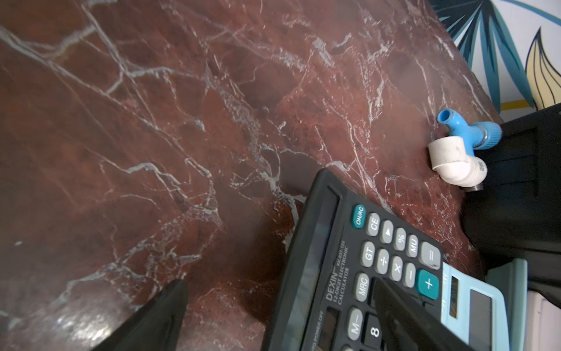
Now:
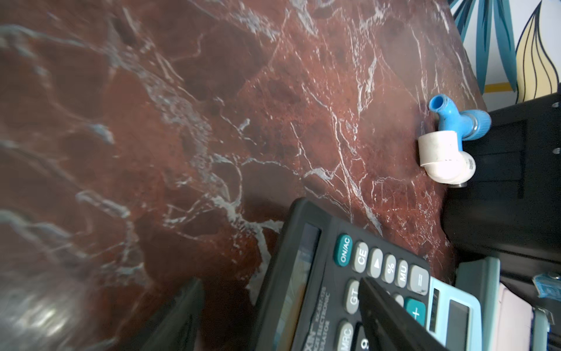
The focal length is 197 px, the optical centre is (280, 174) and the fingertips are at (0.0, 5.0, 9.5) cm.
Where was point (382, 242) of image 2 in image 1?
[393, 217]
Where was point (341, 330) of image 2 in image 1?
[358, 278]
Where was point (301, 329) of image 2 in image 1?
[325, 270]
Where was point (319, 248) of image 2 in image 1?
[338, 212]
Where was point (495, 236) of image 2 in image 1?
[514, 233]
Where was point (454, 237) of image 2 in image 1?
[476, 239]
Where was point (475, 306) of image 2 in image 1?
[498, 297]
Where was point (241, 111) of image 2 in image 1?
[280, 116]
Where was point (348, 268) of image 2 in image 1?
[363, 231]
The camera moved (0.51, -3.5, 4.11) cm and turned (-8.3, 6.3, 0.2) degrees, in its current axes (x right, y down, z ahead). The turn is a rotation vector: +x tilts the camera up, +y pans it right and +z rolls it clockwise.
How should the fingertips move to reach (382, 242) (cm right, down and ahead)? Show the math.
Same point in image 1: (393, 217)
Lens distortion: small
Corrected for the turn = (393, 217) rotated by (8.3, -6.3, -0.2) degrees = (364, 186)
Shift in y = 186 - 242 = -56 px
Pixels from centre = 186 - 174 = 12 px
Depth = (focal length · move down - pixels from centre · move ahead) / shift = (197 · (-3.5) - 12 · 4.11) / (-56) = (-689.5 - 49.32) / (-56) = -738.82 / (-56) = 13.2 cm
Right of the camera ≈ 6.9 cm
Down from the camera ≈ 4.3 cm
Offset = (right, down, depth) - fingertips = (6.9, 4.3, 13.2) - (0.0, 5.0, 9.5) = (6.9, -0.7, 3.7) cm
Would the fingertips close on that exact spot? no
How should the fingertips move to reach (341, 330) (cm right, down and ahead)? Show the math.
Same point in image 1: (358, 278)
Lens distortion: small
Corrected for the turn = (358, 278) rotated by (8.3, -6.3, -0.2) degrees = (330, 241)
Shift in y = 241 - 330 = -89 px
Pixels from centre = 241 - 174 = 67 px
Depth = (focal length · move down - pixels from centre · move ahead) / shift = (197 · (-3.5) - 67 · 4.11) / (-89) = (-689.5 - 275.37) / (-89) = -964.87 / (-89) = 10.8 cm
Right of the camera ≈ 3.4 cm
Down from the camera ≈ 8.0 cm
Offset = (right, down, depth) - fingertips = (3.4, 8.0, 10.8) - (0.0, 5.0, 9.5) = (3.4, 3.0, 1.3) cm
Would the fingertips close on that exact spot? no
